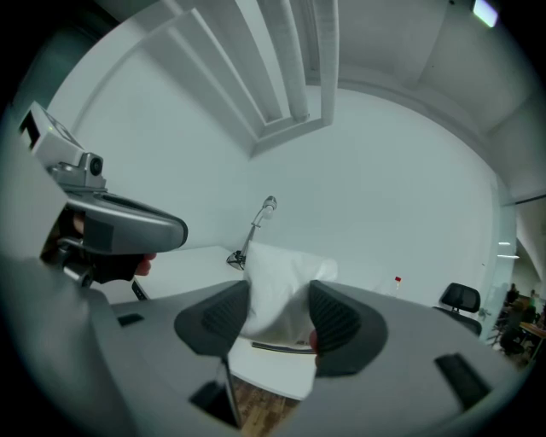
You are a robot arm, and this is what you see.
Compare the depth of the point at column 230, row 171 and the point at column 256, row 154; which is closer to the camera? -> point at column 230, row 171
between the point at column 321, row 212 and the point at column 231, row 326 which is further from camera -> point at column 321, row 212
Determine the additional camera distance of the point at column 312, row 102 over the point at column 192, row 254. Report lengths in millimeters. A rough figure will do. -> 259
What's the camera depth reading for the point at column 207, row 188 in millimeters? A rough figure will do. -> 677
Estimate the distance that separates the point at column 192, row 254 and the point at column 231, row 326. Report lengths in millimeters. A rough figure will do. -> 650
